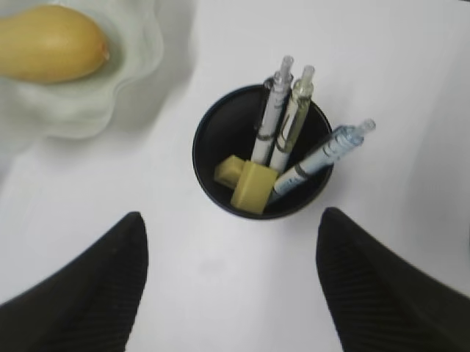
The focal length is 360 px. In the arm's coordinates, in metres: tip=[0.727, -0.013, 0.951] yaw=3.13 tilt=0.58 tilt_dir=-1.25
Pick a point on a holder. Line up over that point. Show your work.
Holder: at (220, 132)
Spot straight below the gripper: (265, 223)
Error right in the picture ≈ -0.031 m
Error up in the picture ≈ 0.061 m
Picture right, in the arm's axes = (cos(yaw), sin(yaw)) = (cos(3.13), sin(3.13)) = (-1.000, 0.012)
Picture up, in the arm's axes = (-sin(yaw), cos(yaw)) = (-0.012, -1.000)
Move = error right * picture right + error up * picture up = -0.031 * (-1.000, 0.012) + 0.061 * (-0.012, -1.000) = (0.030, -0.061) m
New position = tip + move = (0.727, -0.013) + (0.030, -0.061) = (0.757, -0.074) m
Length of the move = sqrt(0.030^2 + (-0.061)^2) = 0.068 m
Lined up before moving (within 0.02 m)? 0.068 >= 0.02, so no
